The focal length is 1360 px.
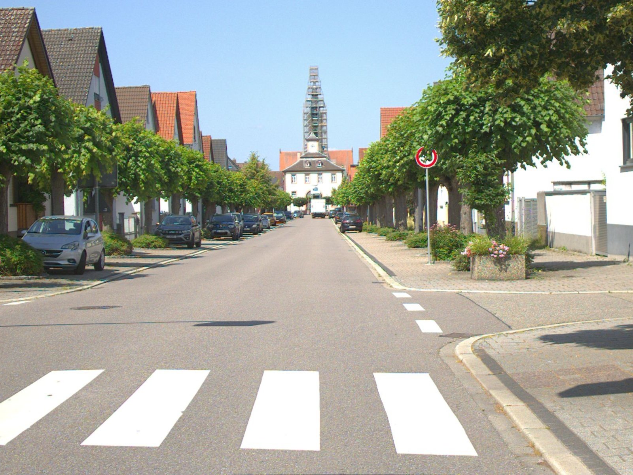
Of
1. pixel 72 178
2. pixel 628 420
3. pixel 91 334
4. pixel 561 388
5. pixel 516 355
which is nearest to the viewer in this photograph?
pixel 628 420

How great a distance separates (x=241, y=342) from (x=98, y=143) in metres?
24.0

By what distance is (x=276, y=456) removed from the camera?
854cm

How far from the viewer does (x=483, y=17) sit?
12.3 meters

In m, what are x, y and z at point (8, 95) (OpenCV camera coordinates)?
(-7.13, -3.26, 31.46)

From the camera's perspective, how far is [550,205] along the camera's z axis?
4572 centimetres

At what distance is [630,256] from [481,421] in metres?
24.0

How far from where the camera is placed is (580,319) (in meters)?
18.0

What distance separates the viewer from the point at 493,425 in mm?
9836

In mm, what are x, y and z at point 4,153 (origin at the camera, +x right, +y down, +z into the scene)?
(-7378, -1966, 32124)

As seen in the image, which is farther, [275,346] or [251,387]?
[275,346]

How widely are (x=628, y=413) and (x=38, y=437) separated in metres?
4.28

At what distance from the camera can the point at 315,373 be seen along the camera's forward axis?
1268 centimetres

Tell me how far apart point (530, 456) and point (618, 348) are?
18.9ft

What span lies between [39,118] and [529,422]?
23093 millimetres

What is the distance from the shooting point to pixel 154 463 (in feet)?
26.9

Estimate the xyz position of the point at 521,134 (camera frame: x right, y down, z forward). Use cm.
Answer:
(427, -212, 2816)

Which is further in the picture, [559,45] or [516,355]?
[516,355]

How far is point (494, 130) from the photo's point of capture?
93.9ft

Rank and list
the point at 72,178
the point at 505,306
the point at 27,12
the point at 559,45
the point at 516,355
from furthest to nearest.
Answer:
the point at 27,12 → the point at 72,178 → the point at 505,306 → the point at 516,355 → the point at 559,45

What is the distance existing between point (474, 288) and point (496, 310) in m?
6.00

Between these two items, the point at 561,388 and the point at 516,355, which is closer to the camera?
the point at 561,388

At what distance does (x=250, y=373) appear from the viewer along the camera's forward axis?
12.6 meters
